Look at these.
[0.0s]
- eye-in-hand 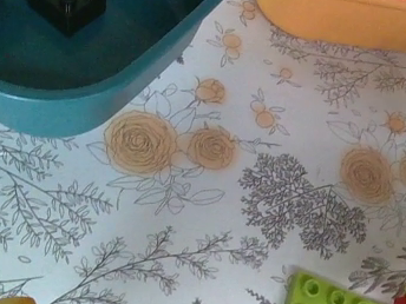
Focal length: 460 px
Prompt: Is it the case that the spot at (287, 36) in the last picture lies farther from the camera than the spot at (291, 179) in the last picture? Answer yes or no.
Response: yes

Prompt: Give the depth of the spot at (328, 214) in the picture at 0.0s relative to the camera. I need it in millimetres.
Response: 276

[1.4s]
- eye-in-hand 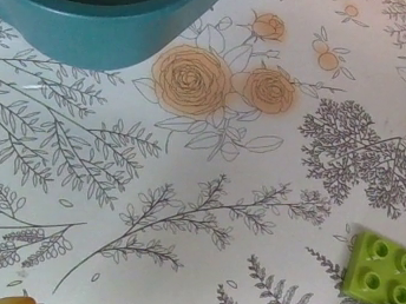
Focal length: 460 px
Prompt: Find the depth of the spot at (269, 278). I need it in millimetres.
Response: 210

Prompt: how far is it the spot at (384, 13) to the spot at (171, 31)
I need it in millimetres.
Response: 148

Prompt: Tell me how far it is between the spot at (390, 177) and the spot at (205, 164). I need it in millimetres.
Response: 101

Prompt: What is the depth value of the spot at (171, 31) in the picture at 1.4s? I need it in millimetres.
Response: 207

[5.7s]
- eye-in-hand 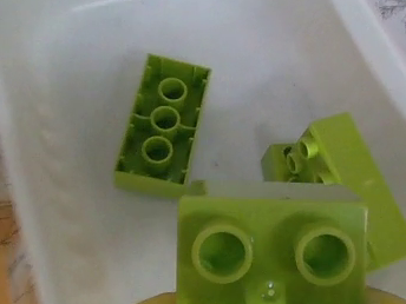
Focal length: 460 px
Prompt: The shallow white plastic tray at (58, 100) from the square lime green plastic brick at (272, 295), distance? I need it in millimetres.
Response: 184

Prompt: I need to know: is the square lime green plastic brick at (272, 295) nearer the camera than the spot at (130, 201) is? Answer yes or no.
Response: yes

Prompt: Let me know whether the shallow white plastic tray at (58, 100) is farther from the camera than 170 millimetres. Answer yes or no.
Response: yes

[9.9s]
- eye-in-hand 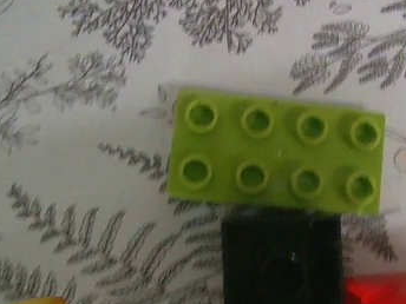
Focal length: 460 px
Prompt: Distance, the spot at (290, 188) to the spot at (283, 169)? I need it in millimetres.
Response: 6

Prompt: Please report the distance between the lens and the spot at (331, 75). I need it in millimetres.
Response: 146

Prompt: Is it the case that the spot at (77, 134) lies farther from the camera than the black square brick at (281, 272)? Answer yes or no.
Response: yes

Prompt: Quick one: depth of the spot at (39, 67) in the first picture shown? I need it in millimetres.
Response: 269

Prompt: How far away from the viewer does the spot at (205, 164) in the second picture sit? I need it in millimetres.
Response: 222

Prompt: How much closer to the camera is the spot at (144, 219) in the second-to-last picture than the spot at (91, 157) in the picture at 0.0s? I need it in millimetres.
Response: 40

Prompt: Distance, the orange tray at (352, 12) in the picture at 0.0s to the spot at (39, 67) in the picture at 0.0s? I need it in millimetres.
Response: 192

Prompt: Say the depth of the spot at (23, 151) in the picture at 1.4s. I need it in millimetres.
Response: 208

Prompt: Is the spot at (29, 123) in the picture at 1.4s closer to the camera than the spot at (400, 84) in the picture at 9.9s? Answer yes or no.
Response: no

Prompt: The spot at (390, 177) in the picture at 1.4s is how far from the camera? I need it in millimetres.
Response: 239

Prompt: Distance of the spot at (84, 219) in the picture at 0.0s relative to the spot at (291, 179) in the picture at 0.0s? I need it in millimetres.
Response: 122

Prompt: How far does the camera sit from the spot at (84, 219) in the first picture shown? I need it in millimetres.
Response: 243

